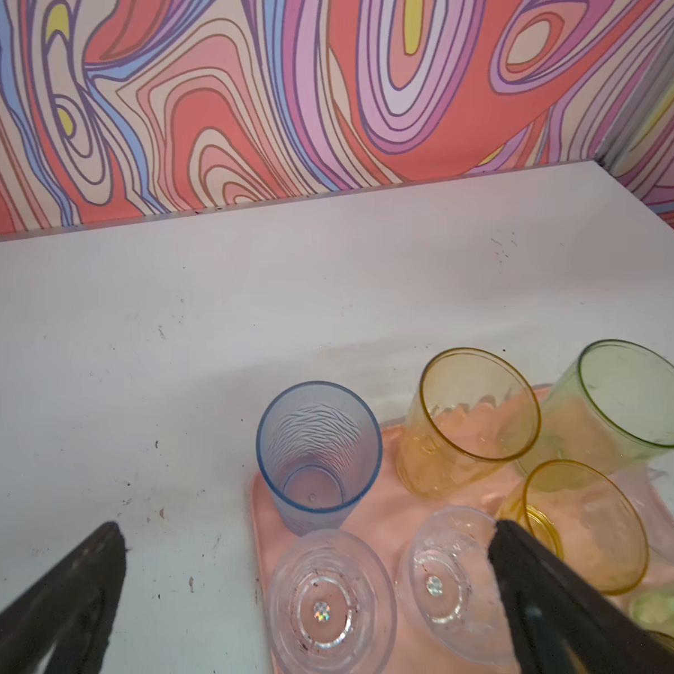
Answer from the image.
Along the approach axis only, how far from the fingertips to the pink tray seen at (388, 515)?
0.178 meters in the pointing direction.

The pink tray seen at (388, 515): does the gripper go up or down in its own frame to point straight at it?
It's down in the gripper's frame.

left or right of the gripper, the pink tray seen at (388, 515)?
Should be right.

